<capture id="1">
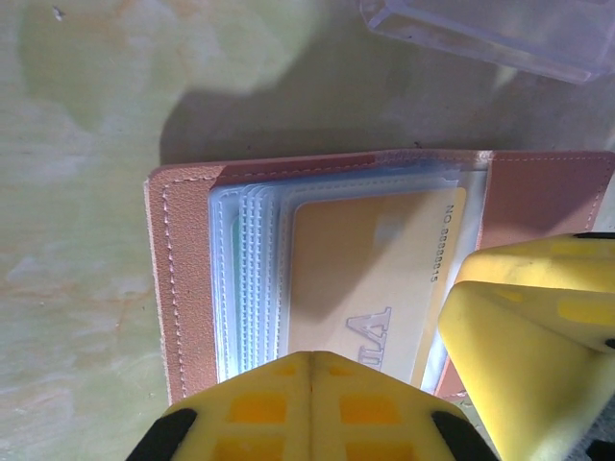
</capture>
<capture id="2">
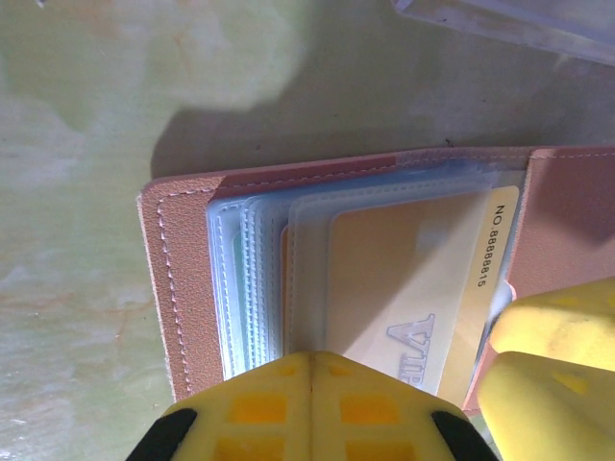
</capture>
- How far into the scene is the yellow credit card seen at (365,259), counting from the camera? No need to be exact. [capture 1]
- Somewhere near 99 mm.
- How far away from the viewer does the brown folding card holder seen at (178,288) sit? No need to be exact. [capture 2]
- That's 82 mm.
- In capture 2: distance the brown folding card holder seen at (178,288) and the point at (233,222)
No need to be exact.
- I get 21 mm.
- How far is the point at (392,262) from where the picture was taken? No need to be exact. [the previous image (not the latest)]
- 103 mm.
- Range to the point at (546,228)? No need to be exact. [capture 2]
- Estimated at 116 mm.
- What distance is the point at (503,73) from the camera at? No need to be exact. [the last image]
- About 100 mm from the camera.
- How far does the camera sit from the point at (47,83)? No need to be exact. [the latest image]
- Roughly 61 mm.
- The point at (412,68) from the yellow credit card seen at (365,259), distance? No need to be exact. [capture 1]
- Roughly 54 mm.
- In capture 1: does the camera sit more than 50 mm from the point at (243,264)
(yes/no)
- Yes
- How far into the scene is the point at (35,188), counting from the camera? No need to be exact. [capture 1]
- Maybe 71 mm.
